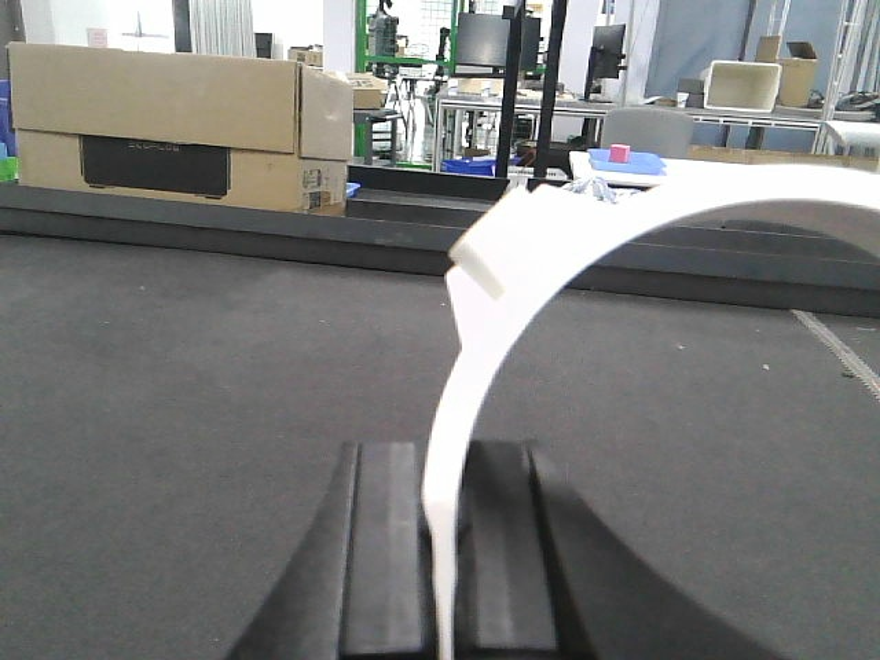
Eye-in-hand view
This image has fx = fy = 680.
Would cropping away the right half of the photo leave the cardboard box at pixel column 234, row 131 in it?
yes
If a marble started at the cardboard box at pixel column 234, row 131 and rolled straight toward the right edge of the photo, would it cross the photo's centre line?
yes
